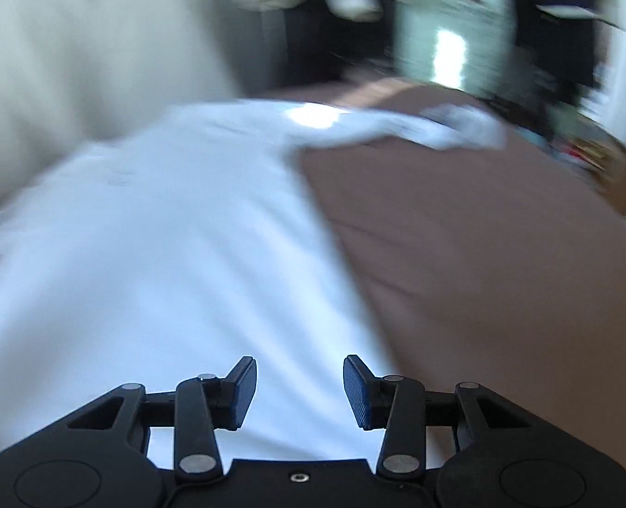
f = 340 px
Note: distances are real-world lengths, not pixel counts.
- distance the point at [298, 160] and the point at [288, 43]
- 0.546 m
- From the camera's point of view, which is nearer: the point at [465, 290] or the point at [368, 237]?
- the point at [465, 290]
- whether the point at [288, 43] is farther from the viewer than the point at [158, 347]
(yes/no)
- yes
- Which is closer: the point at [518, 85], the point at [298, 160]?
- the point at [298, 160]
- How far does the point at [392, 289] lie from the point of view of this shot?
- 0.274 m
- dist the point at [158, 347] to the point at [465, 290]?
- 0.260 m
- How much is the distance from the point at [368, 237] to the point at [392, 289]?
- 0.062 m
